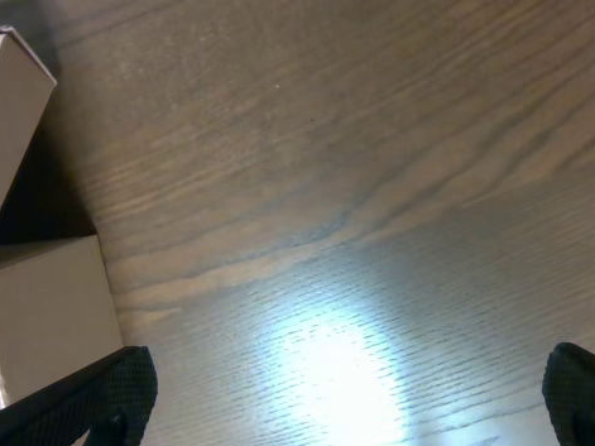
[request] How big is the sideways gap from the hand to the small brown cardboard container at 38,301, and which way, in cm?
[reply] About 18.2 centimetres to the left.
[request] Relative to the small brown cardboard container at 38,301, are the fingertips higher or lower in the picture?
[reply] In the picture, the fingertips appear lower than the small brown cardboard container at 38,301.
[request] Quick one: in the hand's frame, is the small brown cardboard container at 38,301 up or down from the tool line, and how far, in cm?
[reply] Move the gripper 6.8 centimetres down.
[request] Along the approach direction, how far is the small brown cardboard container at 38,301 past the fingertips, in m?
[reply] Close to 0.125 metres.
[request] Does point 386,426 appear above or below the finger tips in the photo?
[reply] In the photo, point 386,426 is below the finger tips.
